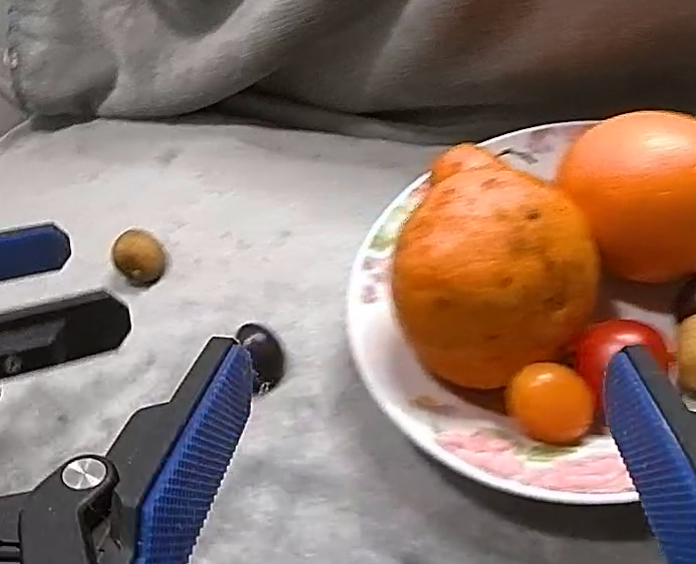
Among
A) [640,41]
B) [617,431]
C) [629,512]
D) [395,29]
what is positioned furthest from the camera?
[395,29]

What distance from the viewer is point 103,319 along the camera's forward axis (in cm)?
16.8

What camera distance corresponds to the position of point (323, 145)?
35.7 centimetres

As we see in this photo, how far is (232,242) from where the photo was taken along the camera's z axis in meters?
0.316

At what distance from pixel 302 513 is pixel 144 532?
0.451 feet

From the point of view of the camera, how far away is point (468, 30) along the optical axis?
0.266 metres

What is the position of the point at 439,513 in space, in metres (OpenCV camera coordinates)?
(0.028, 0.077, 0.192)

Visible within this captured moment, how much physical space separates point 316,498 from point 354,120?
0.233 m

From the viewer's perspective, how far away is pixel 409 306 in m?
0.184

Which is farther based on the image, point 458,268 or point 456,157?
point 456,157

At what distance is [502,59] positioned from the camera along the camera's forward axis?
10.62 inches

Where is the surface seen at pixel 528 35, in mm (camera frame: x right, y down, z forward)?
(80, -111, 254)

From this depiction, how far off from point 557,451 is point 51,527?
0.149 meters

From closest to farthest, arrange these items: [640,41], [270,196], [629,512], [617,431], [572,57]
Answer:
[617,431] → [629,512] → [640,41] → [572,57] → [270,196]

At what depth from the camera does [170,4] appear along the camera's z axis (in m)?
0.371

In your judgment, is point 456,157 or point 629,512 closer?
point 629,512

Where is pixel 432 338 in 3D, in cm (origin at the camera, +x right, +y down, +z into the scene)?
(2.5, 1.7, 18.3)

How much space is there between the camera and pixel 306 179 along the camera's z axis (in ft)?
1.101

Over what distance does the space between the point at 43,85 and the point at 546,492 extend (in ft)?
1.522

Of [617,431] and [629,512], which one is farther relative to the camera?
[629,512]

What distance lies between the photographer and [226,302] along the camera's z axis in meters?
0.287

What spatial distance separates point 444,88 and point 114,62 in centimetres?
26.7

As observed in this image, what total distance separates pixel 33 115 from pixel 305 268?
36.5 cm
